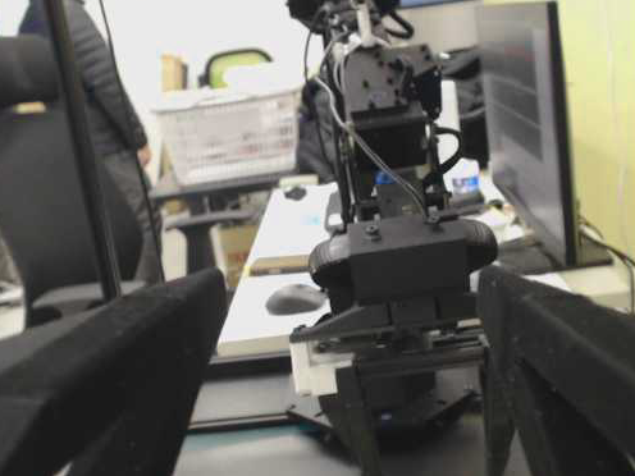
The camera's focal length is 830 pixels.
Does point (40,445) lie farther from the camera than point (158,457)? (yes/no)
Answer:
no
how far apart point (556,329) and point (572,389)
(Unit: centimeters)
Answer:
0.9cm
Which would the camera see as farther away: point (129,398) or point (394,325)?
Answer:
point (394,325)
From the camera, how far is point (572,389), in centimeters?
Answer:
11.2cm
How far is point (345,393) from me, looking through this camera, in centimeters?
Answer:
46.6cm
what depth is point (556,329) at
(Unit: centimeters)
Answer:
11.7cm
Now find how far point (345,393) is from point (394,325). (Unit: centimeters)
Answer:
5.8cm
